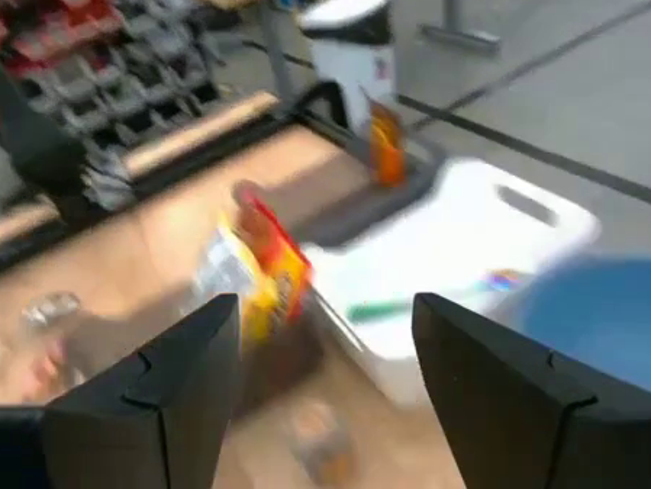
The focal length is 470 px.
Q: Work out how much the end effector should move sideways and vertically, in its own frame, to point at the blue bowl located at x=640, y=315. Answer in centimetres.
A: Right 24.0 centimetres / down 11.2 centimetres.
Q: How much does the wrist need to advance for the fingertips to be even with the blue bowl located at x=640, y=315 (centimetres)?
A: 18.6 centimetres.
